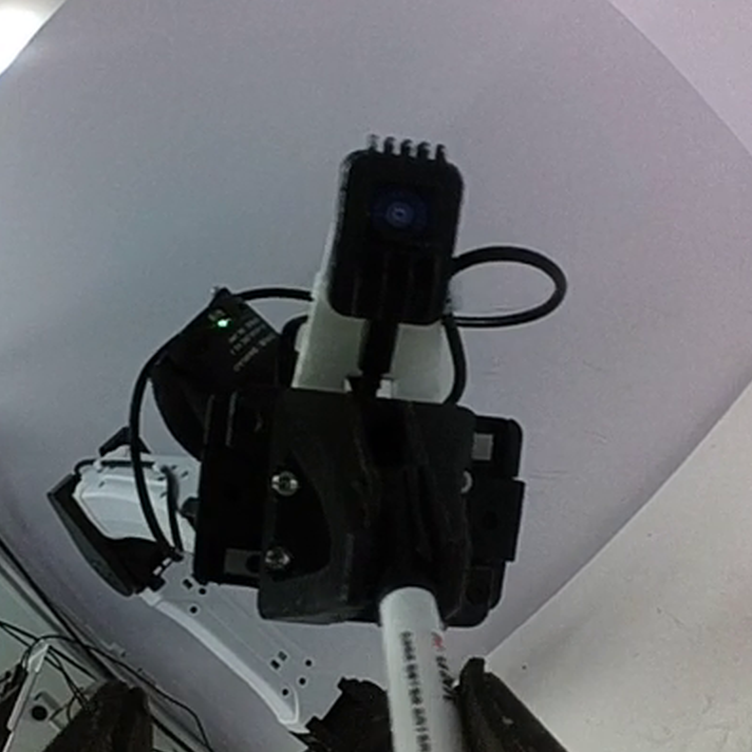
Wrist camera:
Q1. How should the TCP move vertically in its camera image, up or down, to point straight at the white-barrelled marker?
A1. Up

Q2. How should I move, left or right, to get my gripper in line with the white-barrelled marker?
A2. Right

